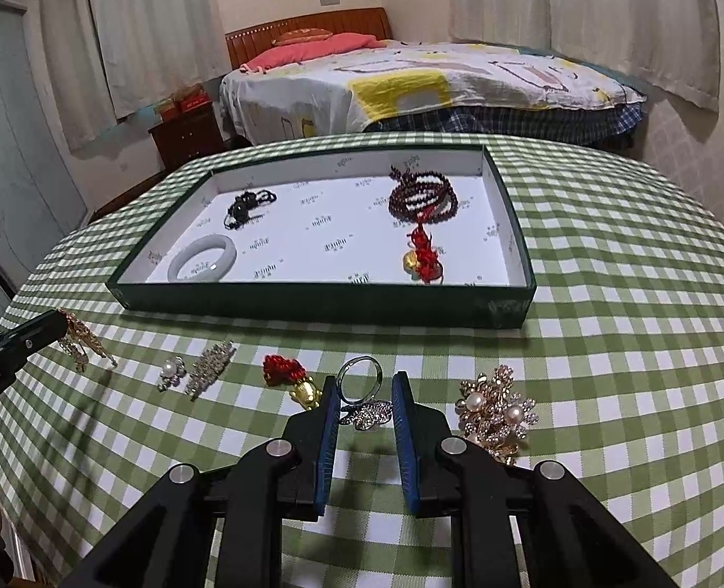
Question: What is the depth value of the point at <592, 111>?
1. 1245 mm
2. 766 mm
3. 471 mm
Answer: 2

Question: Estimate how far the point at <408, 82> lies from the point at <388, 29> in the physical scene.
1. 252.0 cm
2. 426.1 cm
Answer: 1

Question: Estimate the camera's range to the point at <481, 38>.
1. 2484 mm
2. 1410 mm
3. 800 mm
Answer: 2

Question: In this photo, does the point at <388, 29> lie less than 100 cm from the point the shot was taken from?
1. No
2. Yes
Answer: 1

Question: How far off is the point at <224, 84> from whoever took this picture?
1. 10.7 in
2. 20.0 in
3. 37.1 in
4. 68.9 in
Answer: 4

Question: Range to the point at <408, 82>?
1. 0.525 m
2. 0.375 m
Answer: 1

